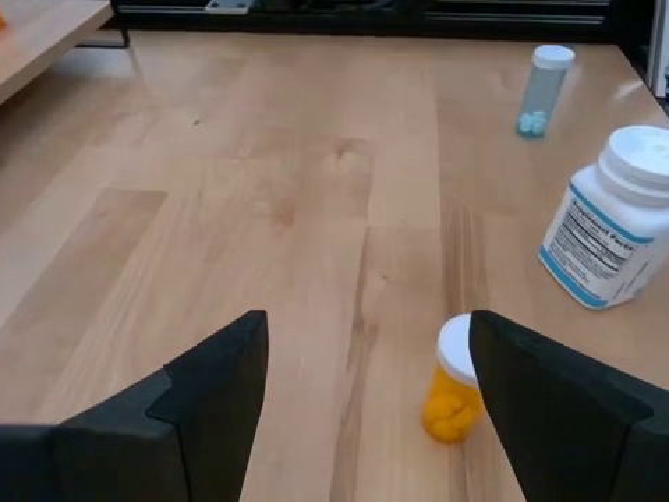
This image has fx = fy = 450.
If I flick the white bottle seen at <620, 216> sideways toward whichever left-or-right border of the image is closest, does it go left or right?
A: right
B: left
A
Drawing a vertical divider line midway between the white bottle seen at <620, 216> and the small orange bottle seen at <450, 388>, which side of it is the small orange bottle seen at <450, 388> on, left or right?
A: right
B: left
B
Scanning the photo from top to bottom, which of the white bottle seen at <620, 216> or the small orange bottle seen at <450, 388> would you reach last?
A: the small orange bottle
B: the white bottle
A
